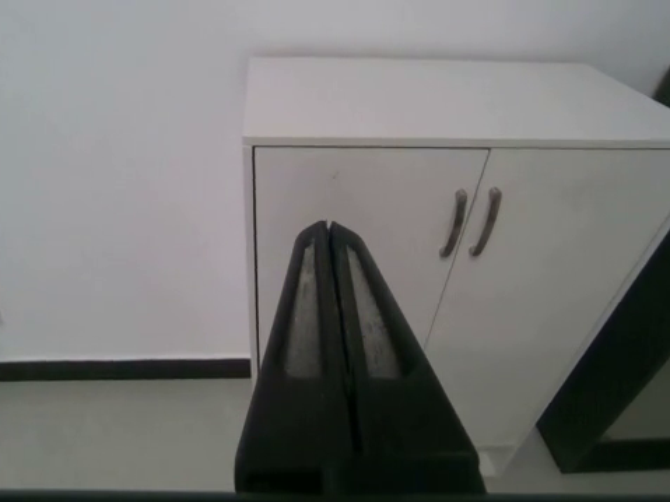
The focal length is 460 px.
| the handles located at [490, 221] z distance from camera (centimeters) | 56 |
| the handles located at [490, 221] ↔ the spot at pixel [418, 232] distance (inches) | 3 |
